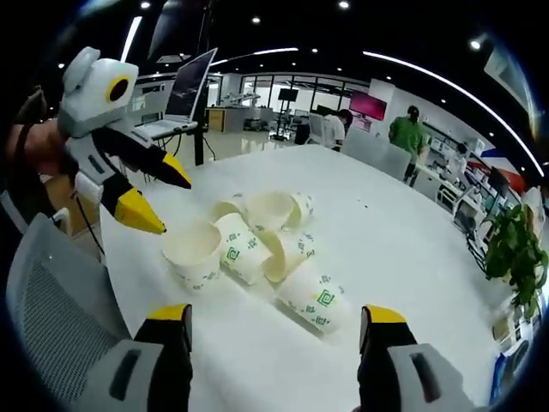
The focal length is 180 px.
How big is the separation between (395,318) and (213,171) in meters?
0.57

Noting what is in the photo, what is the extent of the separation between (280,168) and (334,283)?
49.4 cm

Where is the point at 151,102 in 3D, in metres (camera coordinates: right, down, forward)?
(-3.864, -3.625, 3.678)

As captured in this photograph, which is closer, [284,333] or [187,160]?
[284,333]

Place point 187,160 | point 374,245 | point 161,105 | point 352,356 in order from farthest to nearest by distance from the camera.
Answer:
point 161,105, point 187,160, point 374,245, point 352,356

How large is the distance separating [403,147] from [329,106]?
3.29 m

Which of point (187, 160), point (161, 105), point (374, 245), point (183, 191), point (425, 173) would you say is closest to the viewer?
point (374, 245)

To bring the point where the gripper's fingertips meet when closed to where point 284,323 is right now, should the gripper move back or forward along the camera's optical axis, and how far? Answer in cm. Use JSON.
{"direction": "forward", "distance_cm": 7.3}

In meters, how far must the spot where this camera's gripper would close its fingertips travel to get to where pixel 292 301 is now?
0.08

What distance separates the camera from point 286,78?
13.927 feet

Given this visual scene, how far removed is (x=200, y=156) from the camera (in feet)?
2.06

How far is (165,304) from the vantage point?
0.19 m

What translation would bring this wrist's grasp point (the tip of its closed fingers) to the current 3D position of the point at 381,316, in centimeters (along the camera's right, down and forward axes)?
(4.9, 0.0, -4.9)

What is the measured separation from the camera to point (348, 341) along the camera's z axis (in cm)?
18.3

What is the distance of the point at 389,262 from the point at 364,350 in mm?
311

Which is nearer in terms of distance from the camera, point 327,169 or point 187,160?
point 327,169

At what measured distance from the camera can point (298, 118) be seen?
3868mm

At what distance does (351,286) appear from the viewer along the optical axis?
0.853ft

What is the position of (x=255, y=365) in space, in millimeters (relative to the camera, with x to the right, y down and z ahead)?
(-23, 162, 151)

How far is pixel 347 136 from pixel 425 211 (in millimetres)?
673

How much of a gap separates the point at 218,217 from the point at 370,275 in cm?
29.6

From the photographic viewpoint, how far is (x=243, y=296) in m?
0.22

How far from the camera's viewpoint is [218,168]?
55.1 centimetres

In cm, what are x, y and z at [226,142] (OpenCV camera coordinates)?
(-100.2, -156.2, 334.7)

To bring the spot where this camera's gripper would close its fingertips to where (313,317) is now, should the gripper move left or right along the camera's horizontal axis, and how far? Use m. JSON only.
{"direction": "right", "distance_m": 0.032}

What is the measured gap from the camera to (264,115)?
4473mm

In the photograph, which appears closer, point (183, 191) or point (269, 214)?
point (269, 214)
